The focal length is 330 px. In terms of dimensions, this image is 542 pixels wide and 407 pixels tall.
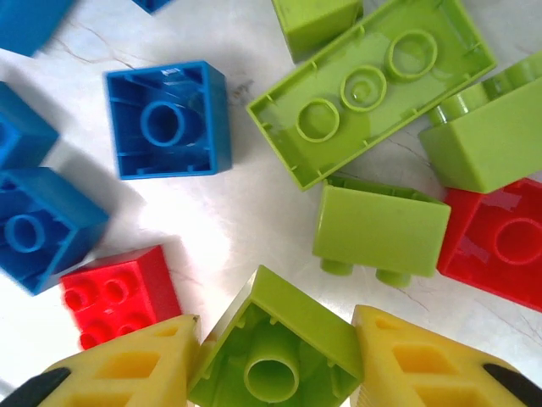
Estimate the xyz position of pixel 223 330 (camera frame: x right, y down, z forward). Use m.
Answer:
(-0.010, 0.029, 0.077)

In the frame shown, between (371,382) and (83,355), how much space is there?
0.06 meters

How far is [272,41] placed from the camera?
11.0cm

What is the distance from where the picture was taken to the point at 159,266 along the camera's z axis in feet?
0.41

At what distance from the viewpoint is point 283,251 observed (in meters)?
0.12

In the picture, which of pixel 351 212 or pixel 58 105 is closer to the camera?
pixel 351 212

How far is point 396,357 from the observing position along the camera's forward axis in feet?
0.23

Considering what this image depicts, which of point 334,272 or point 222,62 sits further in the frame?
point 222,62

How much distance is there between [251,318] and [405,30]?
3.58 inches

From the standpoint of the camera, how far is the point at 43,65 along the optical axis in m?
0.12

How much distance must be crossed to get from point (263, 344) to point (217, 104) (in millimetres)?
68

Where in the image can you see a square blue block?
[170,119]

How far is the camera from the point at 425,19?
3.63 inches

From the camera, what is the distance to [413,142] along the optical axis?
108mm

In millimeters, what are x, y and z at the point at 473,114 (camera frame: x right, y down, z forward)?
(48, -21, 76)

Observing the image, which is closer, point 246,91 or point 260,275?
point 260,275

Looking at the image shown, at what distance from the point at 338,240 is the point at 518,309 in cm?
7.6

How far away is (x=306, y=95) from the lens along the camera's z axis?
0.335 feet

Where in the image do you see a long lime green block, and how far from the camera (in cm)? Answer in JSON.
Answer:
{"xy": [373, 89], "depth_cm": 9.9}

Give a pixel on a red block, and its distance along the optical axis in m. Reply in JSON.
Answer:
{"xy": [119, 297], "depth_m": 0.112}
